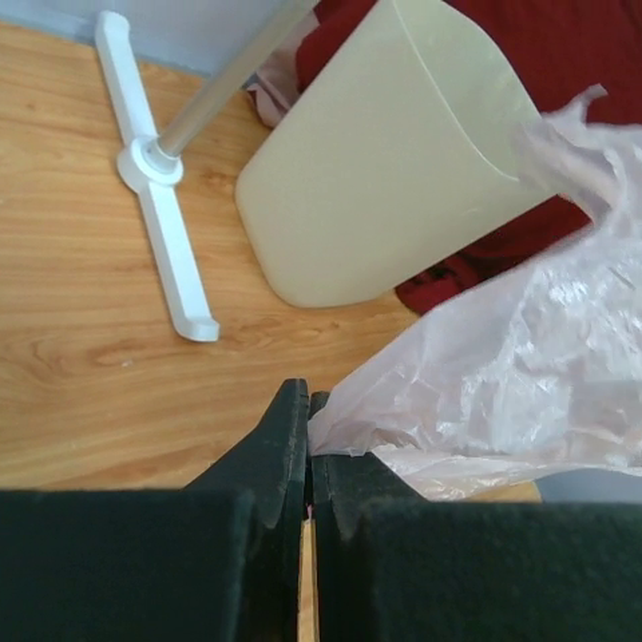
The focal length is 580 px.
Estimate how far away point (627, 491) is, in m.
0.768
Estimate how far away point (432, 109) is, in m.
0.435
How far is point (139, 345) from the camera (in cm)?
48.3
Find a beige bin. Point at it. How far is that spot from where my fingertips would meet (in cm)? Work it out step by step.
Where the fingertips would meet: at (308, 399), depth: about 14.9 cm
Beige bin: at (377, 183), depth: about 48.8 cm
Forward = object depth - fingertip depth = 48.8 - 14.9 = 33.9 cm
Right of the fingertips: about 5.7 cm
Down from the fingertips: about -13.9 cm
Distance = sqrt(forward^2 + right^2 + down^2) = sqrt(33.9^2 + 5.7^2 + (-13.9)^2) = 37.1 cm
